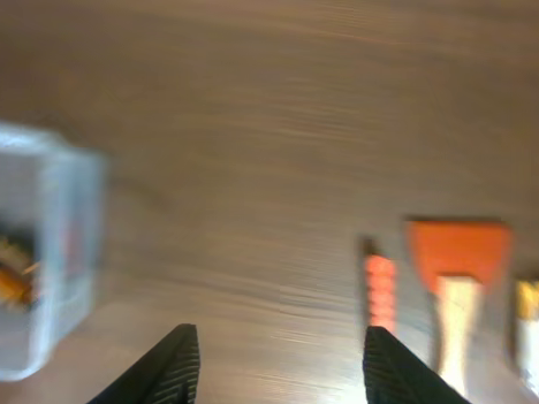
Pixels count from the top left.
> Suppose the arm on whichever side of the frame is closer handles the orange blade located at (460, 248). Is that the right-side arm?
yes
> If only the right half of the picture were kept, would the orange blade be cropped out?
no
